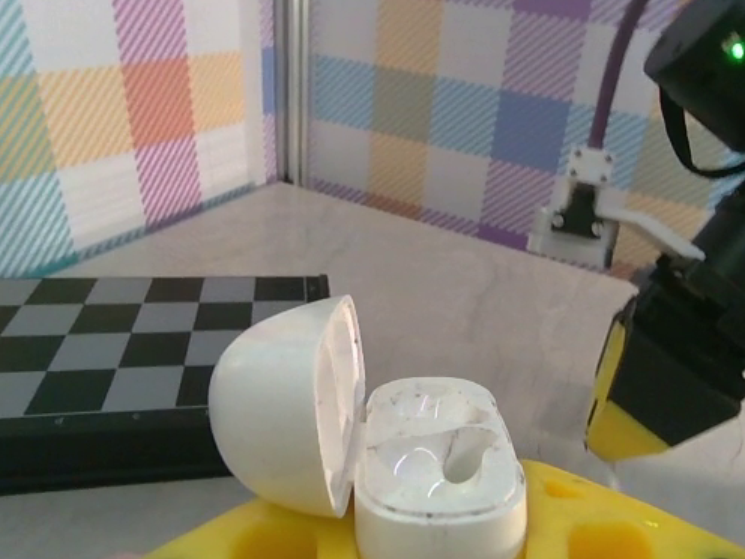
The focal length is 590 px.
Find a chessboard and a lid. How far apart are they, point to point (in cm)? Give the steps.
Chessboard: pixel (89, 368), depth ≈ 36.6 cm
Lid: pixel (286, 398), depth ≈ 6.1 cm
Offset across the image ≈ 20.6 cm
Depth offset = 36.6 - 6.1 = 30.5 cm
Distance = √(offset across the image² + depth offset²) = √(20.6² + 30.5²) = 36.8 cm
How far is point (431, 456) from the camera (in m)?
0.069
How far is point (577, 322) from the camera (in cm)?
56.4
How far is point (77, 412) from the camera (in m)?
0.332
